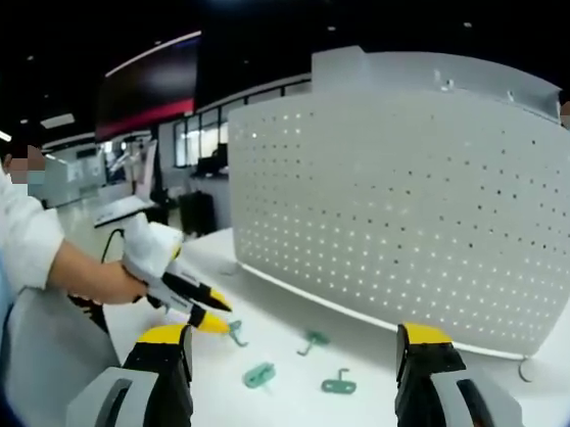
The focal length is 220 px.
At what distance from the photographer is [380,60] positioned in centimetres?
213.9

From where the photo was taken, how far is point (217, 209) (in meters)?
2.634

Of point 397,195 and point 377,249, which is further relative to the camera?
point 377,249

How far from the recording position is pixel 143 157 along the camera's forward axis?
0.813m

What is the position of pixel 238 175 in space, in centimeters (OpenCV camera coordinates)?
(-10.0, -8.3, 45.5)

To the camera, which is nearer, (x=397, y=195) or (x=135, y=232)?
(x=135, y=232)

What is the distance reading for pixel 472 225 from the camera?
20.0 centimetres

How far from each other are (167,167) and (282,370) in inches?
226.38

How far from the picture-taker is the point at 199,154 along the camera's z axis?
17.046 ft

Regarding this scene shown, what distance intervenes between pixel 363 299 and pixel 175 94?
2.670 feet

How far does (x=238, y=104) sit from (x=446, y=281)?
5155 mm

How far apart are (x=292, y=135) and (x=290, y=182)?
0.267 feet

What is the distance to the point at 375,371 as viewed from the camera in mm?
224

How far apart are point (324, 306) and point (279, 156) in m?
0.288

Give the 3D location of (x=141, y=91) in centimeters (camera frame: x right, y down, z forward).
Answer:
(-56.1, -48.4, 60.5)

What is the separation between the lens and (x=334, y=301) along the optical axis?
36.8cm

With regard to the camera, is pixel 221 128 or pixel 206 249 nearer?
pixel 206 249

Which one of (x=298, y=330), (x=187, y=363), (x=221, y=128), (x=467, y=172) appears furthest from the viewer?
(x=221, y=128)

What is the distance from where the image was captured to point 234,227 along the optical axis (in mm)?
505

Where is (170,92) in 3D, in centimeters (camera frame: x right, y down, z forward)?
(-40.9, -43.4, 60.2)

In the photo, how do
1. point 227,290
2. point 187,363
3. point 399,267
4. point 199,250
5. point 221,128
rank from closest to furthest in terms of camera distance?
point 187,363
point 399,267
point 227,290
point 199,250
point 221,128

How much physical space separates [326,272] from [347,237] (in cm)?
8.1

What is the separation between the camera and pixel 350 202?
1.016ft
